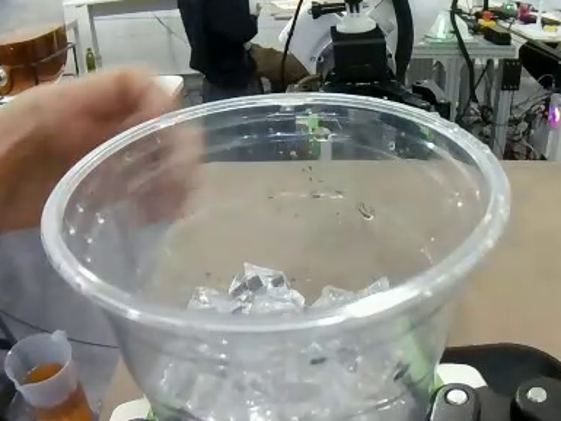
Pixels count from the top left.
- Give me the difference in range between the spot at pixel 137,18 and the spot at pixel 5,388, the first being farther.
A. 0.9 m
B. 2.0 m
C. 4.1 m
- B
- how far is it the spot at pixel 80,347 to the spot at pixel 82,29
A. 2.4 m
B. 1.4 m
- A
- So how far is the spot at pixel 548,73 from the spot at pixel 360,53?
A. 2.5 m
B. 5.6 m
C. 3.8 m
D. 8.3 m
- A
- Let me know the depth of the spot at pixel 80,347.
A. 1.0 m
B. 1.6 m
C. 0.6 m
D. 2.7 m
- B
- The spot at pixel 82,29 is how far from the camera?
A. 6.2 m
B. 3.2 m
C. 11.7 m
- B
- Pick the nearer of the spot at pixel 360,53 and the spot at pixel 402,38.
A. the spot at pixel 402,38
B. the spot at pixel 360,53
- B
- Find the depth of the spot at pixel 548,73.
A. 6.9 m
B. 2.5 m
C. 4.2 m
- B
